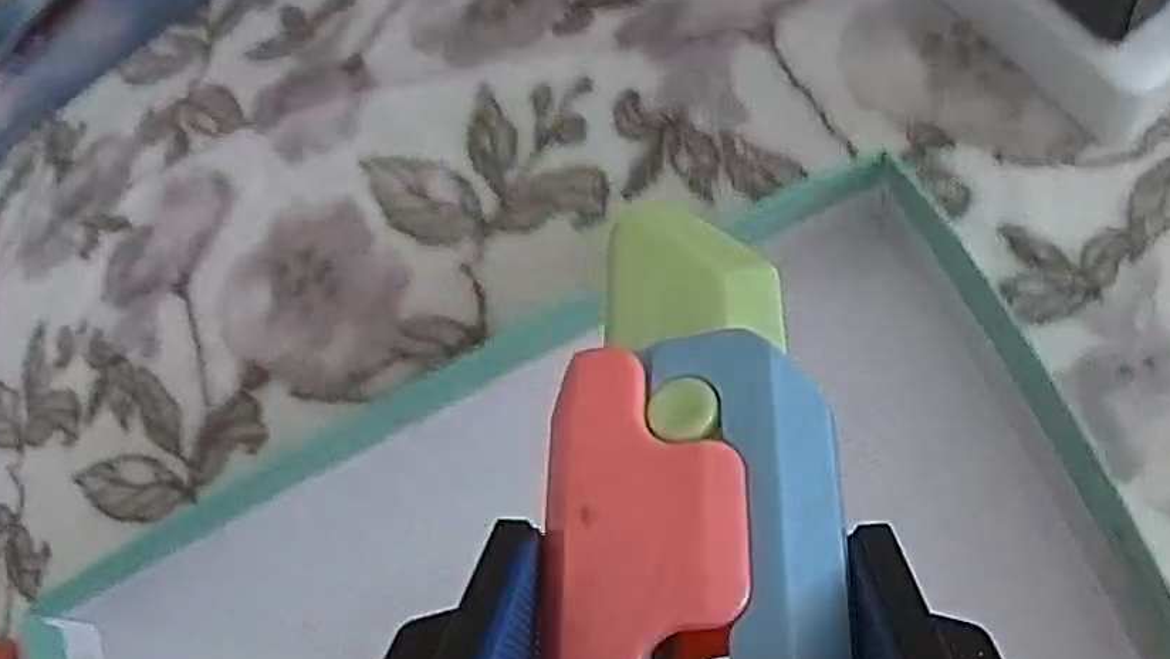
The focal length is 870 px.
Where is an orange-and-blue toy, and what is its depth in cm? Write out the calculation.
Location: (693, 547)
Opposite edges: (546, 515), (843, 525)
Size in pixels = sqrt((843 - 546)^2 + (525 - 515)^2) = 297 px
Physical size: about 4.1 cm
Distance from the camera = focal length * physical size / size in pixels = 870 * 4.1 / 297 = 12.0 cm
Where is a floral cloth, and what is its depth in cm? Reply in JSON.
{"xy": [394, 144], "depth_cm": 27.5}
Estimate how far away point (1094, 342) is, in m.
0.20
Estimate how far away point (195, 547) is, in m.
0.22
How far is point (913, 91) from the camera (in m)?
0.24
